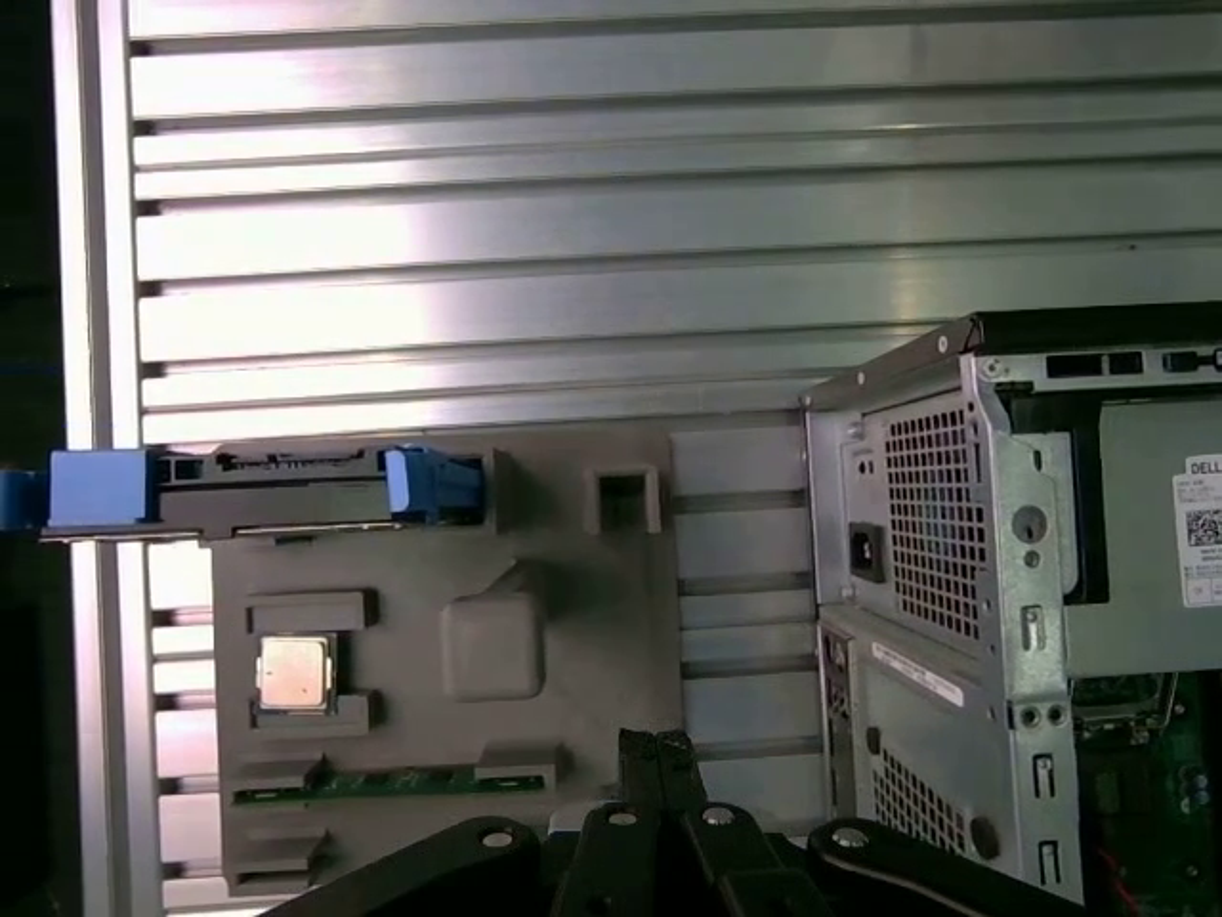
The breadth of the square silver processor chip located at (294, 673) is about 0.034 meters.
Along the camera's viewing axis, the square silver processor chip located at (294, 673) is 0.339 meters out.
